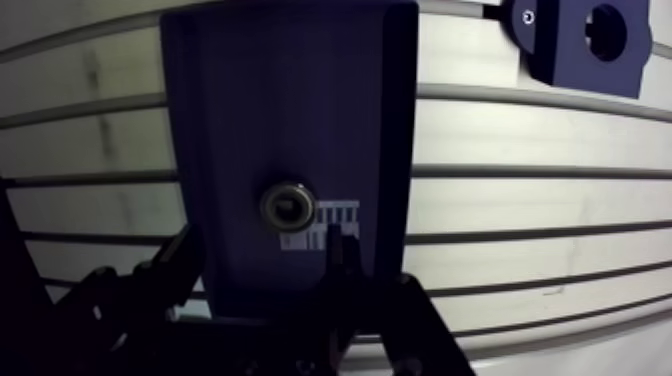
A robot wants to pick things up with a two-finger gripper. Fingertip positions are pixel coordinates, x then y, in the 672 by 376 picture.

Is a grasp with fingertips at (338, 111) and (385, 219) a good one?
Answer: No

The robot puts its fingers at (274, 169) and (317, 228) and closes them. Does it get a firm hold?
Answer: Yes

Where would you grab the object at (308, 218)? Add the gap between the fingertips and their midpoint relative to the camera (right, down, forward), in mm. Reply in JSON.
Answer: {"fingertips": [[246, 195], [336, 214]], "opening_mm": 56, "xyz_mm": [-24, 4, 230]}

